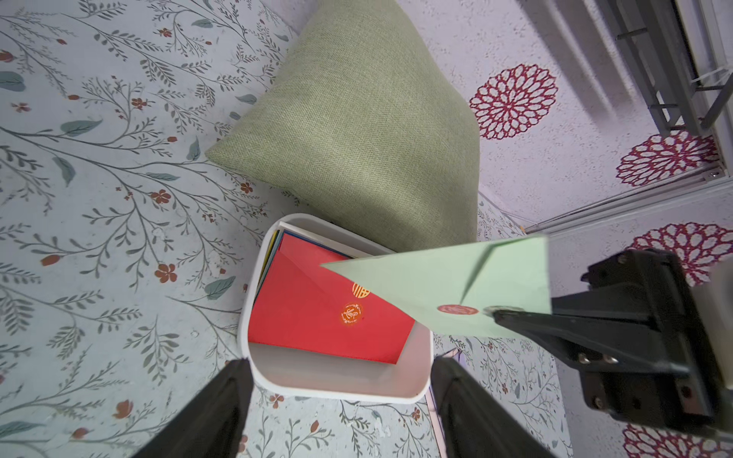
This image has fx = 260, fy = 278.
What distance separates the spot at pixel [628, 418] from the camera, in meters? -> ~0.163 meters
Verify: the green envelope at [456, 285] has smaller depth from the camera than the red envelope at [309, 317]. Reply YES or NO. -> YES
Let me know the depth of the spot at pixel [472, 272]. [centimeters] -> ~14.3 centimeters
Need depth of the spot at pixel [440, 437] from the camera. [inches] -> ~14.5 inches
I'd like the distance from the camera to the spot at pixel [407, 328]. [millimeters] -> ~334 millimeters
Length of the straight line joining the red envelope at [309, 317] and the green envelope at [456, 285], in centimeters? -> ~16.2 centimeters
